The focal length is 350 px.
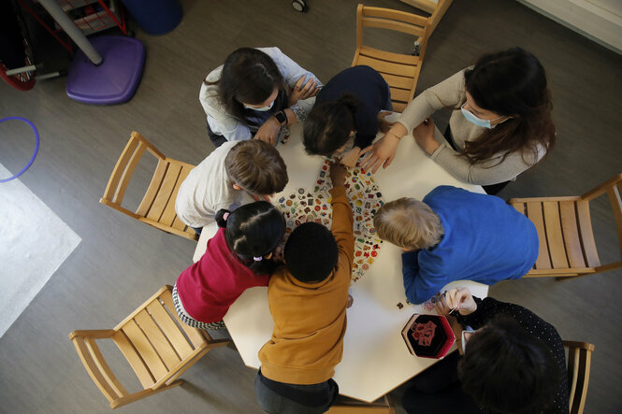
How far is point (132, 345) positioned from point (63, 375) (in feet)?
2.77

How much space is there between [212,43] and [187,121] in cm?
67

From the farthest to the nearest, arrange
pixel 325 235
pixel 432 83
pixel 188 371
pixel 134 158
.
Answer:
pixel 432 83 → pixel 188 371 → pixel 134 158 → pixel 325 235

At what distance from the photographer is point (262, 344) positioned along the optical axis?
137cm

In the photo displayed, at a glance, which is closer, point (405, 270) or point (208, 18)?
point (405, 270)

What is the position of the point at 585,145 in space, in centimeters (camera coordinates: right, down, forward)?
(182, -41, 229)

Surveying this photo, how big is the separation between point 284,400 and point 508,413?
0.74 metres

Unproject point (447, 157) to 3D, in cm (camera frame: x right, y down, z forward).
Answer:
(58, -21, 147)

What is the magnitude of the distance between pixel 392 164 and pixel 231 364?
1515 millimetres

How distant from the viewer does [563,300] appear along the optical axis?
2.05 meters

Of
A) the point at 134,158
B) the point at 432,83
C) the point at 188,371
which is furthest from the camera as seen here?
the point at 432,83

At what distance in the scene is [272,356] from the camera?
4.10 feet

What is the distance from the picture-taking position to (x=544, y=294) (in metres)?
2.07

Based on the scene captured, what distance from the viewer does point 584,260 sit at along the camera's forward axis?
1.68 meters

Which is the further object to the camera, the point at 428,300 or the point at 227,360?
the point at 227,360

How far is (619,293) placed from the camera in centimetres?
204

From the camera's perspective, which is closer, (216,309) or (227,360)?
(216,309)

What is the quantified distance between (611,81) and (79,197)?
149 inches

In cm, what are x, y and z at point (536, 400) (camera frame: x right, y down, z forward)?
(68, 58, 104)

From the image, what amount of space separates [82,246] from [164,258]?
571mm

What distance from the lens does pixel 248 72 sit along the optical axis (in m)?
1.30

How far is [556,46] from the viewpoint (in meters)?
2.49

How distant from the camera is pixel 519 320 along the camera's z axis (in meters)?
1.35
